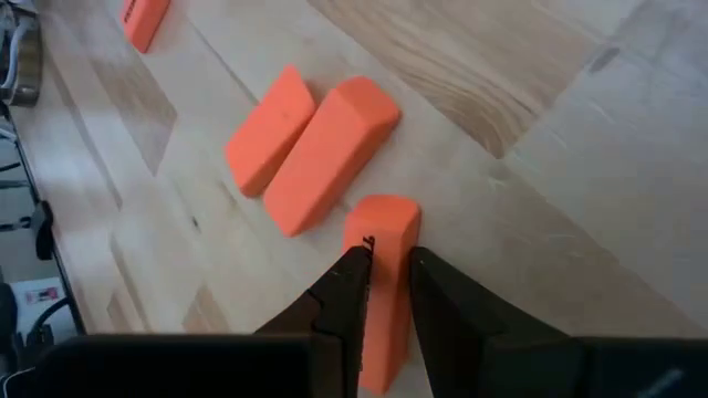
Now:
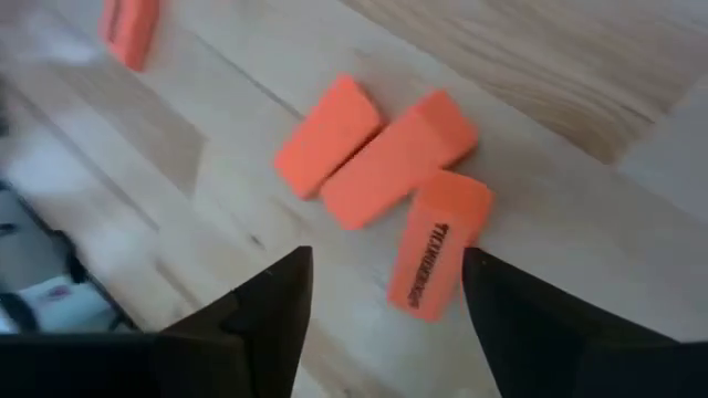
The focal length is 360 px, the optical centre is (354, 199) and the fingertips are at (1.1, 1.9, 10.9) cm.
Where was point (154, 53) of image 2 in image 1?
[158, 37]
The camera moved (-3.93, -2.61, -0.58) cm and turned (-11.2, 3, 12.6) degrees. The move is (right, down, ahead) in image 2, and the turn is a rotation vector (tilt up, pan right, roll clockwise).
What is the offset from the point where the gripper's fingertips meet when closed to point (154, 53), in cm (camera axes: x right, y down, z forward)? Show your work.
Match in image 1: (158, 37)
Lens distortion: small
With the camera's turn undone = (158, 37) rotated by (11.2, -3, -12.6) degrees = (66, -6)
Shift in x = 66 − 154 = -88 px
Pixels from centre = 66 − 354 = -288 px
Depth = (focal length × move right − pixels from centre × move ahead) / shift = (360 × (-3.93) − (-288) × (-0.58)) / (-88) = (-1414.8 − 167.04) / (-88) = -1581.84 / (-88) = 18.0 cm
Right of the camera = (x − centre x) × depth / focal length = (154 − 354) × 18.0 / 360 = -10.0 cm
Down from the camera = (y − centre y) × depth / focal length = (53 − 199) × 18.0 / 360 = -7.3 cm
From the fingertips = (right, down, depth) − fingertips = (-10.0, -7.3, 18.0) − (1.1, 1.9, 10.9) = (-11.1, -9.2, 7.1) cm
Would closing now pinch that exact spot? no
